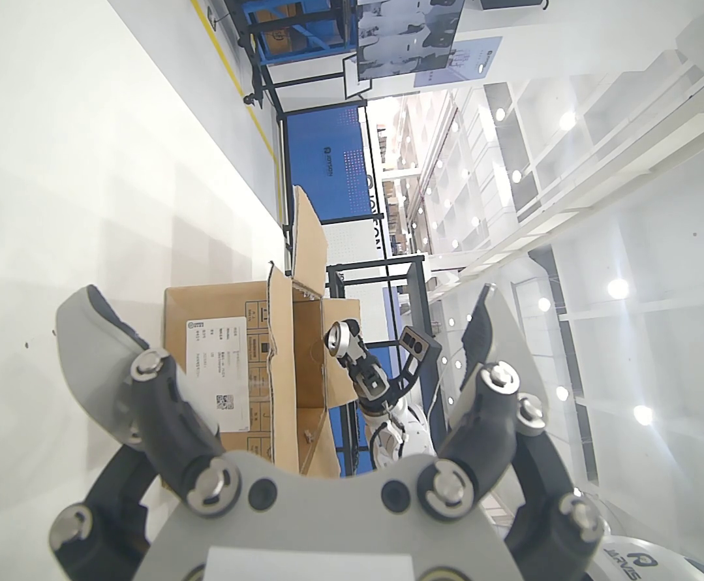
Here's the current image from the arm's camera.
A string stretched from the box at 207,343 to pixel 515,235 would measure 5.2 m.
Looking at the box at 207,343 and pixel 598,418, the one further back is pixel 598,418.
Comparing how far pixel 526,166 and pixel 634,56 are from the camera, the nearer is pixel 634,56.
